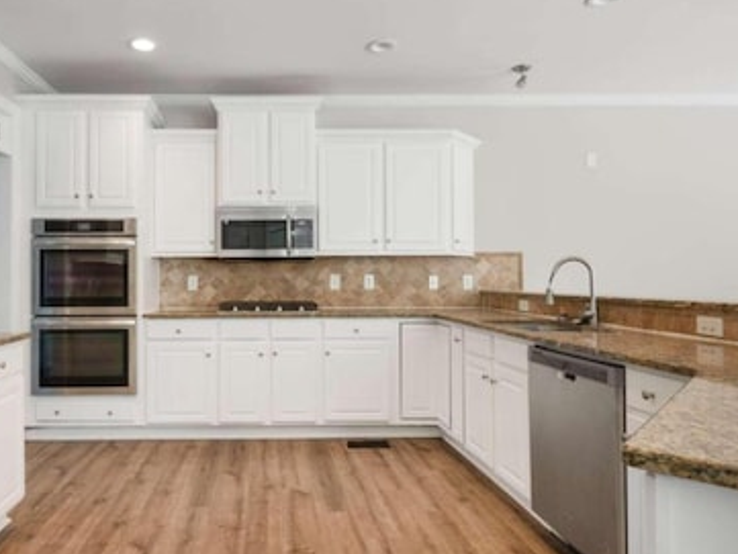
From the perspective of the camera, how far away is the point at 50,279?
301 centimetres

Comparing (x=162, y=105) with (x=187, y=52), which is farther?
(x=162, y=105)

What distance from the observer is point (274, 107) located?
3.58 m

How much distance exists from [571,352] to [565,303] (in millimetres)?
1267

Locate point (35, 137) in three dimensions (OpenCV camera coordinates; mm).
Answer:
(-2363, -984, 2995)

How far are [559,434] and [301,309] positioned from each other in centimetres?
195

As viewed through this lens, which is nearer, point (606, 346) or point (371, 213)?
point (606, 346)

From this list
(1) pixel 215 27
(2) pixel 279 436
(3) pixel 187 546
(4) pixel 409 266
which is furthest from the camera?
(4) pixel 409 266

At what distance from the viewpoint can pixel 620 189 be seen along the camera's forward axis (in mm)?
4795

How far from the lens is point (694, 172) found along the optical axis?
493cm

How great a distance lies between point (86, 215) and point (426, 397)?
2746 millimetres

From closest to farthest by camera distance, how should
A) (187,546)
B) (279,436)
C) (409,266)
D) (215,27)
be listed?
1. (187,546)
2. (215,27)
3. (279,436)
4. (409,266)

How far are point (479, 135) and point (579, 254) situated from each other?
1.32 meters

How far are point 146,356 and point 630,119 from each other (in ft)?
14.9

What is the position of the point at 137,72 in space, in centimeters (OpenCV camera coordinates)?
(-173, -153, 330)

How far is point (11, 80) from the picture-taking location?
294cm

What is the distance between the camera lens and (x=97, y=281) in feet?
10.2

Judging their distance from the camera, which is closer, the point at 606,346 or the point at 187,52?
the point at 606,346

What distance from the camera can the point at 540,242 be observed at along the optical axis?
182 inches

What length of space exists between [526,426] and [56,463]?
8.83 ft

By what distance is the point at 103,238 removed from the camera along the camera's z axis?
3125mm

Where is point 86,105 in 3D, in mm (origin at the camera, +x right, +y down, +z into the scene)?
(-2021, -1227, 3087)

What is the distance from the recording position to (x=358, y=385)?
3569mm
